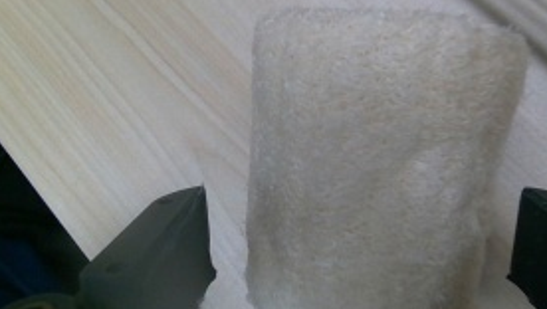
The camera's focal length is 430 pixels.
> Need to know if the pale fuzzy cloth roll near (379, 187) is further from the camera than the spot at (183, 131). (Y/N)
N.
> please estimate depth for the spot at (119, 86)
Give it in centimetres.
~19.0 centimetres.
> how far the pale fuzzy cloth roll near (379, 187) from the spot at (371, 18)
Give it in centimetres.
~3.3 centimetres.
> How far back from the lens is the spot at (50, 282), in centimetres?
~26.4 centimetres.
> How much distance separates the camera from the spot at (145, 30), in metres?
~0.185 metres.
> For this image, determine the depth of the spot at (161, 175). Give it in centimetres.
~18.0 centimetres.
